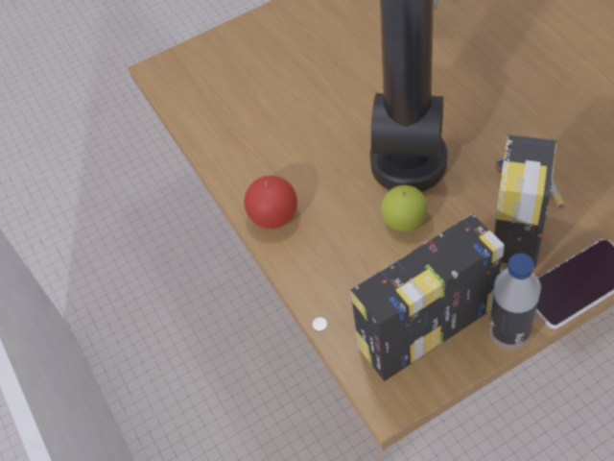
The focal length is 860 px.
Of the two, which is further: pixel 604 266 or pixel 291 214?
pixel 291 214

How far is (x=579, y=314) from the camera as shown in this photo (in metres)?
1.182

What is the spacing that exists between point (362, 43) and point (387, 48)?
0.389 metres

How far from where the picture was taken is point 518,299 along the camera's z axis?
3.486ft

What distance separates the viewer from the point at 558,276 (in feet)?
3.981

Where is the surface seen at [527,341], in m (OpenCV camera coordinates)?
(0.300, 0.151, 1.163)

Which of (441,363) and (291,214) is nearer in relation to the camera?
(441,363)

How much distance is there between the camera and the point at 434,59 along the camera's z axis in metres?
1.498

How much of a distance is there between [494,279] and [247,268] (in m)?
1.017

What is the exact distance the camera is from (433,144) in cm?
125.0

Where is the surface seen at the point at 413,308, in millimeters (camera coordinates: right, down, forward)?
(130, 96, 1052)

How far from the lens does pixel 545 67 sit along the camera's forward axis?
57.34 inches

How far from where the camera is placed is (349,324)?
1.217m

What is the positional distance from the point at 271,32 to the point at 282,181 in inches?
16.31

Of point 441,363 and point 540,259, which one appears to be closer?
point 441,363

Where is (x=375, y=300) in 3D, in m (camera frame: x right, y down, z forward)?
(0.084, 0.085, 1.050)

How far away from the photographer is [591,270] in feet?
3.978

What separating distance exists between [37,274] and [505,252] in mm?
1314

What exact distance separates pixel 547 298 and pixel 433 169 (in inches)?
10.42

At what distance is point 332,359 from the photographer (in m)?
1.189

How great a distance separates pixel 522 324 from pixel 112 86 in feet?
5.553
